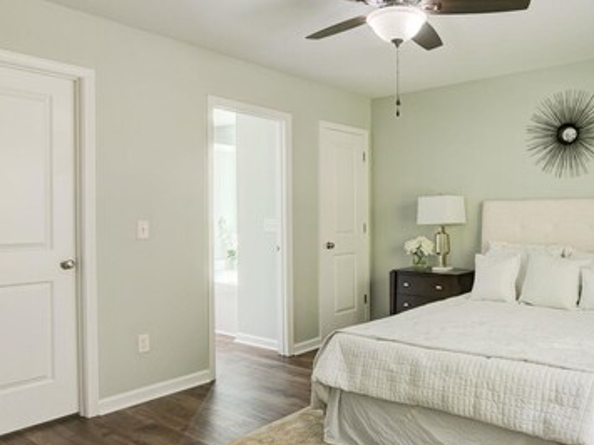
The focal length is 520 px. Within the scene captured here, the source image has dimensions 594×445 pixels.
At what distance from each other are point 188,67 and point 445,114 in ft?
7.79

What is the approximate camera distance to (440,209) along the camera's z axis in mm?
4573

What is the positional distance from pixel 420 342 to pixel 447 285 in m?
1.99

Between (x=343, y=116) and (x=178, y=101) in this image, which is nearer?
(x=178, y=101)

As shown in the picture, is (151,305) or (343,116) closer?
(151,305)

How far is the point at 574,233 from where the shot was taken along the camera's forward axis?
3.89 metres

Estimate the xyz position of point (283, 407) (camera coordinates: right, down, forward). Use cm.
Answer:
(-7, 121, 344)

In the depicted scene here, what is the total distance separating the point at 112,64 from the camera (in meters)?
3.64

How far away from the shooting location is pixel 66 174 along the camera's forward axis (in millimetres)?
3521

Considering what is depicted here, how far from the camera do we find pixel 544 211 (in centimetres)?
408

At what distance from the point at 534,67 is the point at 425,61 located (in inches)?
38.0

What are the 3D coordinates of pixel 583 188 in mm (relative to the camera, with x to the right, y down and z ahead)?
(2338, -285, 3955)

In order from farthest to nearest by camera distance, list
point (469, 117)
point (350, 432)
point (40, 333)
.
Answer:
point (469, 117)
point (40, 333)
point (350, 432)

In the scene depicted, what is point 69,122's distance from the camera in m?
3.54

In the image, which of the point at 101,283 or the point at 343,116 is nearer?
the point at 101,283

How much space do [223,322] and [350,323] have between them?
4.88 feet

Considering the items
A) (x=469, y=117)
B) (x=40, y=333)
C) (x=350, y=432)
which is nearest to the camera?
(x=350, y=432)

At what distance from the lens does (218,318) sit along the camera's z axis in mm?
6005

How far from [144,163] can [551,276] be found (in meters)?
2.90

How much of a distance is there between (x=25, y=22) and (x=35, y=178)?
0.88 metres

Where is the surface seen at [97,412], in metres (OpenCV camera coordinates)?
(-1.22, 1.20, 3.52)

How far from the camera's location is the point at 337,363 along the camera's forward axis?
2715 mm

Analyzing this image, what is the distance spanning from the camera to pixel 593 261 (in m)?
3.48
